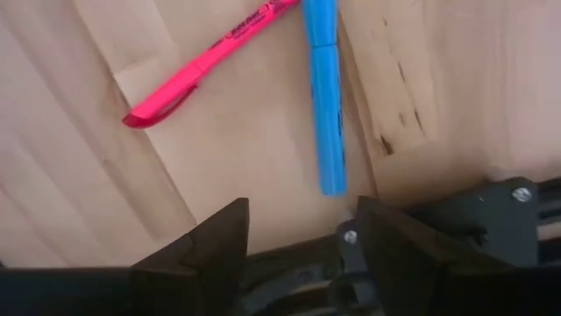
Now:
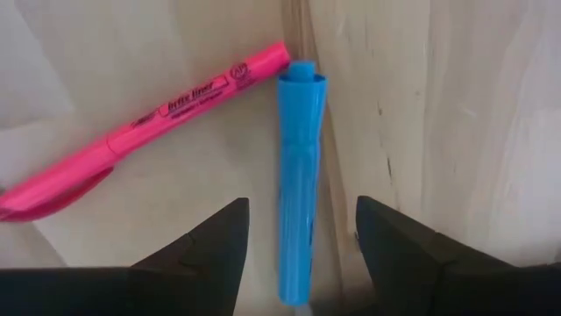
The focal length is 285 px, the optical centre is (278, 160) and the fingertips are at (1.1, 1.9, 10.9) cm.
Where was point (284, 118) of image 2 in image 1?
[308, 27]
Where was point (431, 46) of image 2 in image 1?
out of view
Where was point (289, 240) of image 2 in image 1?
[323, 131]
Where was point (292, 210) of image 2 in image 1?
[322, 102]
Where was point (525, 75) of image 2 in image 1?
out of view
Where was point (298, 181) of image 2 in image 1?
[324, 76]
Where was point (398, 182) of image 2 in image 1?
[411, 84]
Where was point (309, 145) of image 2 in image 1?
[329, 46]
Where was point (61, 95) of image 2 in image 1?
[166, 34]
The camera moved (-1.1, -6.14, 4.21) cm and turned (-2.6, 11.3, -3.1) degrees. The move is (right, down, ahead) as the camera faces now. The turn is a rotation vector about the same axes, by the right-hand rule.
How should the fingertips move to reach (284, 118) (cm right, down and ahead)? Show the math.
Match in image 1: (308, 27)
Lens distortion: small
With the camera's turn undone = (308, 27) rotated by (2.6, -11.3, 3.1) degrees = (259, 12)
Parallax in y = 12 - 118 = -106 px
Pixels from centre = 12 - 160 = -148 px
Depth = (focal length * move down - pixels from centre * move ahead) / parallax = (285 * (-6.14) - (-148) * 4.21) / (-106) = (-1749.9 - (-623.08)) / (-106) = -1126.82 / (-106) = 10.6 cm
Right of the camera = (x - centre x) * depth / focal length = (284 - 278) * 10.6 / 285 = 0.2 cm
Down from the camera = (y - centre y) * depth / focal length = (118 - 160) * 10.6 / 285 = -1.6 cm
From the fingertips = (right, down, depth) - fingertips = (0.2, -1.6, 10.6) - (1.1, 1.9, 10.9) = (-0.9, -3.5, -0.3) cm
Between the fingers? no
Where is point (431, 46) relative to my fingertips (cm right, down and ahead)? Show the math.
Match in image 1: out of view, so can't triangulate
Depth by eye ~ 11.1 cm
Right of the camera ~ 6.1 cm
Down from the camera ~ -4.5 cm
From the fingertips = (right, down, depth) - fingertips = (6.1, -4.5, 11.1) - (1.1, 1.9, 10.9) = (5.0, -6.4, 0.2) cm
Between the fingers? no
